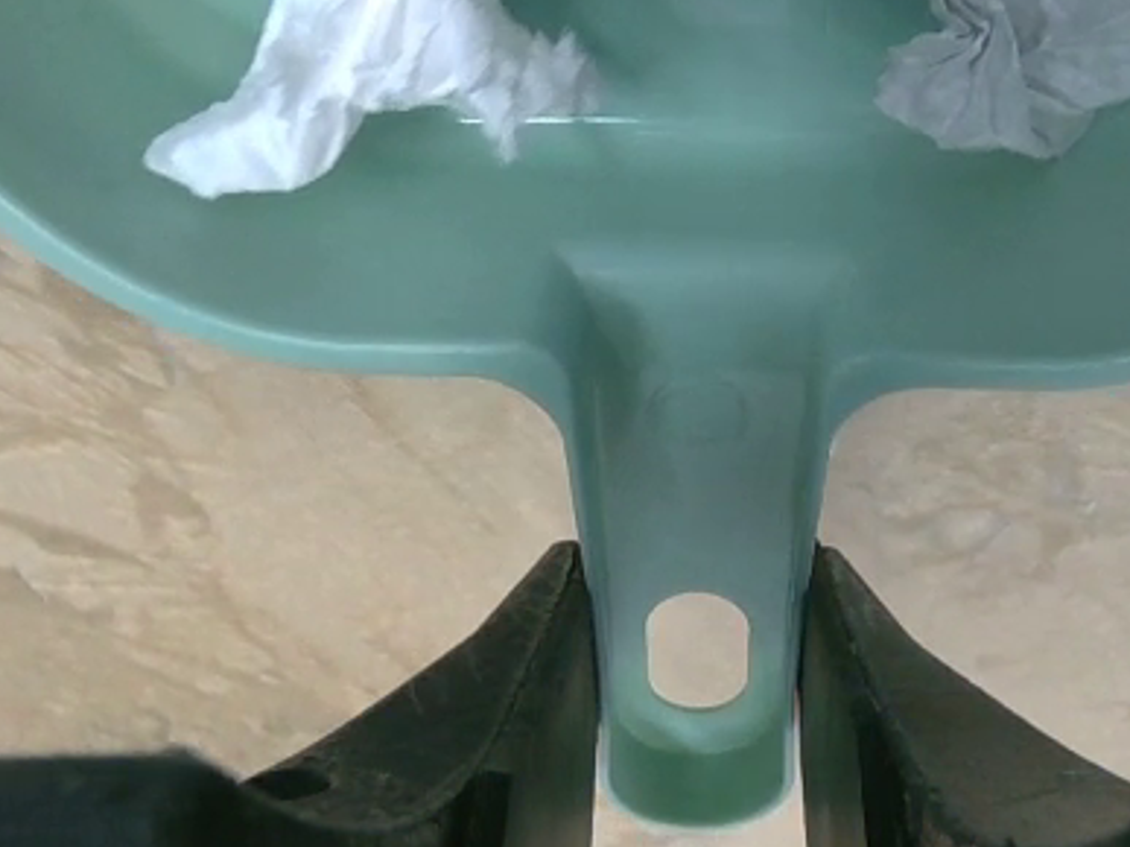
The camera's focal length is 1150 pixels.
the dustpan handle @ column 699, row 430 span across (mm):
25
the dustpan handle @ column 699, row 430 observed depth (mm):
121
